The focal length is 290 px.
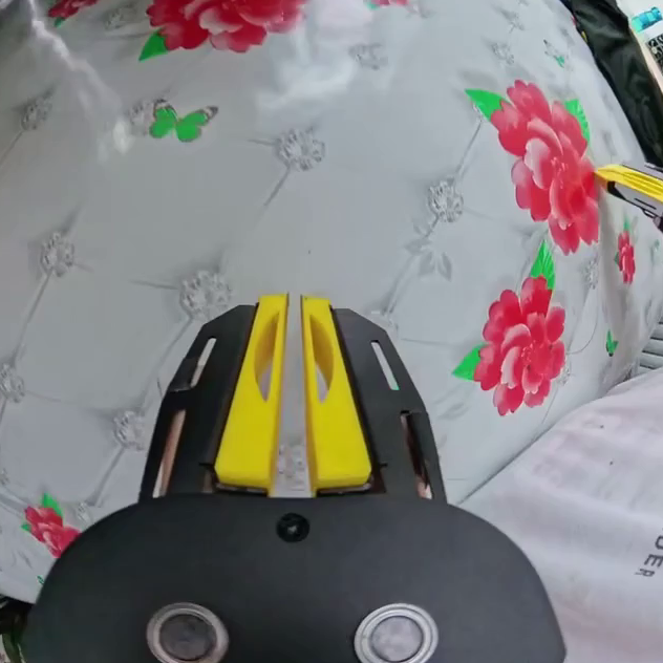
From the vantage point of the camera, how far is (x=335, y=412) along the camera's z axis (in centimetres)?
7.9

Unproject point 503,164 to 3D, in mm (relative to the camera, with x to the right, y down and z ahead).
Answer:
(161, -146, 218)

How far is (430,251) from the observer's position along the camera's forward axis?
0.210 metres

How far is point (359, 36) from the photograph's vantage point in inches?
6.85

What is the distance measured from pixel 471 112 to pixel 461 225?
11.5 cm

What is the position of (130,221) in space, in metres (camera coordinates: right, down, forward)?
(-0.134, -0.071, 0.158)

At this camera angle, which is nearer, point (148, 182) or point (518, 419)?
point (148, 182)

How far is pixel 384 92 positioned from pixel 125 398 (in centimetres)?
30.6

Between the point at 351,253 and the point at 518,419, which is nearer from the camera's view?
the point at 351,253

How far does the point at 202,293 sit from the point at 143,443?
121 millimetres

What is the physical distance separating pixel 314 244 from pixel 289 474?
168 millimetres

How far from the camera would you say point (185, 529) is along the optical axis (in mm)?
46

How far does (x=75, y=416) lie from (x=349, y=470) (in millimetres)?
221

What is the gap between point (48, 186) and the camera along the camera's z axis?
0.135m

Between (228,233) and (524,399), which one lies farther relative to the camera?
(524,399)

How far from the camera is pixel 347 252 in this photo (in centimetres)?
19.6

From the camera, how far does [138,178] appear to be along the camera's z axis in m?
0.155

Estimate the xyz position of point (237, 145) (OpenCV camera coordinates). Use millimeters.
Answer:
(-62, -126, 169)

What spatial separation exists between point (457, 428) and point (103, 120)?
14.91 inches

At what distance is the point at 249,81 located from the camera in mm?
162

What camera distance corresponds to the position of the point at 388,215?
19.9 centimetres
